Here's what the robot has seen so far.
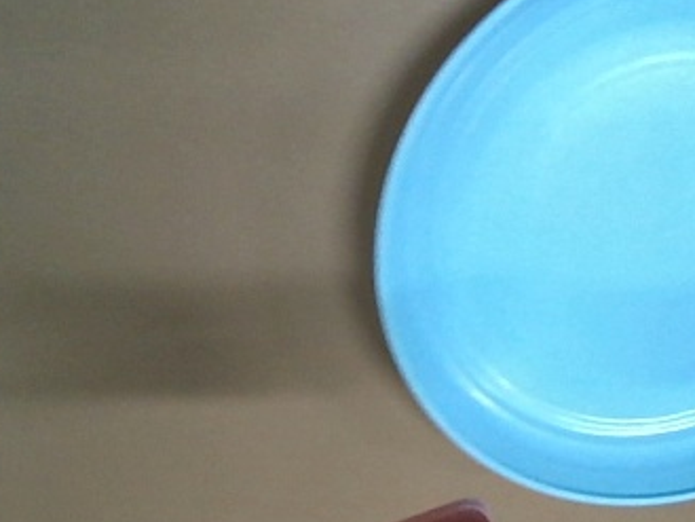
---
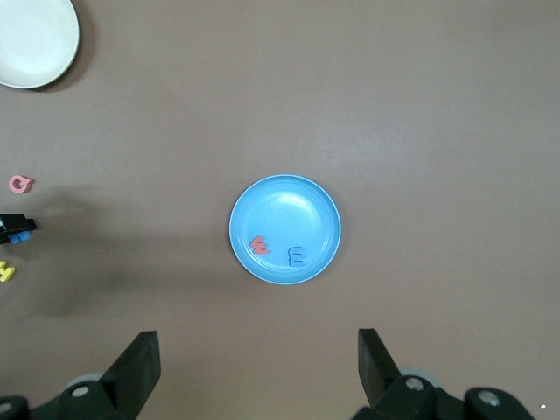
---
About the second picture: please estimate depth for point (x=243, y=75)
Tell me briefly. From the lens, point (x=243, y=75) is about 60.3cm away.
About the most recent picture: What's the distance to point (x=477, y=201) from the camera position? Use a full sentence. Relative to the camera, point (x=477, y=201) sits at a depth of 61.6cm.
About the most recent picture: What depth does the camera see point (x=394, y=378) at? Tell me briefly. The picture puts point (x=394, y=378) at a depth of 11.2cm.
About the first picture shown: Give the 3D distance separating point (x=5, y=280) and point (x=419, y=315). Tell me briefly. Between point (x=5, y=280) and point (x=419, y=315), the distance is 13.0cm.
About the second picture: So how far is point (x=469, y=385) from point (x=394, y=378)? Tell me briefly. Taking depth into account, point (x=469, y=385) and point (x=394, y=378) are 68.5cm apart.
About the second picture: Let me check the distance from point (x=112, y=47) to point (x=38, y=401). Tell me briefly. The Euclidean distance from point (x=112, y=47) to point (x=38, y=401) measures 69.1cm.
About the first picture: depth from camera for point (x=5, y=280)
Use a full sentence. Seen from the camera, point (x=5, y=280) lies at a depth of 27.5cm.
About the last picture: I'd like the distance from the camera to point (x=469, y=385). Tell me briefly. The z-distance from the camera to point (x=469, y=385) is 64.7cm.
